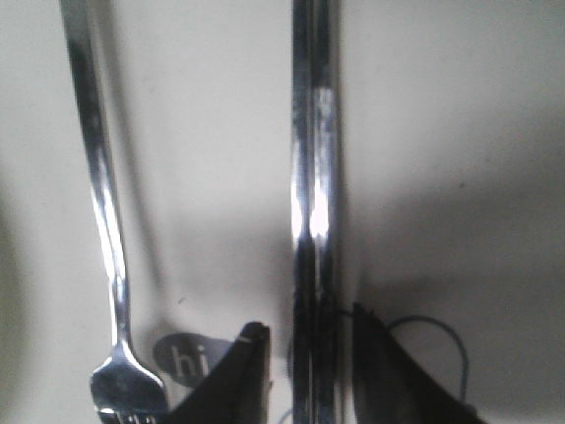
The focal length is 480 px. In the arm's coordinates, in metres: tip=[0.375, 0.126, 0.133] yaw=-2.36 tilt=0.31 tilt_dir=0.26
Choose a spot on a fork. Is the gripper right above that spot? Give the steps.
Fork: at (128, 393)
Where the gripper would land: (326, 338)
Error right in the image ≈ -0.052 m
Error up in the image ≈ -0.016 m
Image right, in the arm's axes = (cos(yaw), sin(yaw)) = (cos(-2.36), sin(-2.36)) = (-0.710, -0.704)
Image up, in the arm's axes = (-sin(yaw), cos(yaw)) = (0.704, -0.710)
Move = error right * image right + error up * image up = -0.052 * (-0.710, -0.704) + (-0.016) * (0.704, -0.710) = (0.026, 0.048) m
New position = tip + move = (0.375, 0.126) + (0.026, 0.048) = (0.401, 0.174) m
Length of the move = sqrt(0.026^2 + 0.048^2) = 0.055 m
Lined up (within 0.02 m)? 0.055 >= 0.02, so no
